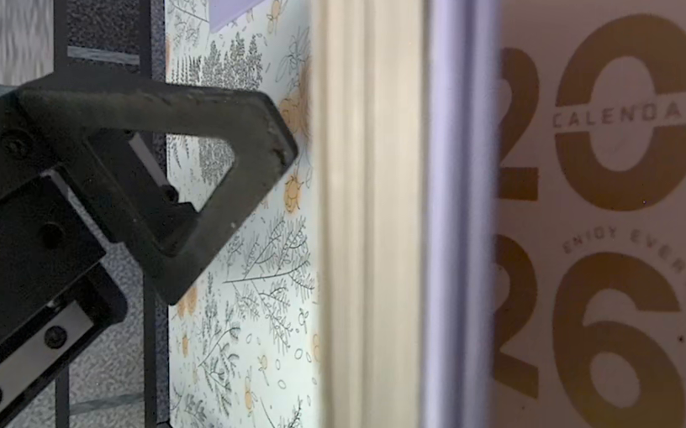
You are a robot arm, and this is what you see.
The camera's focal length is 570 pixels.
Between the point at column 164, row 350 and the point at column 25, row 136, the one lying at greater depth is the point at column 164, row 350.
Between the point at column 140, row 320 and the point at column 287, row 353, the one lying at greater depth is the point at column 140, row 320.
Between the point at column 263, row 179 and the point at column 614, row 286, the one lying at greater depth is the point at column 263, row 179.
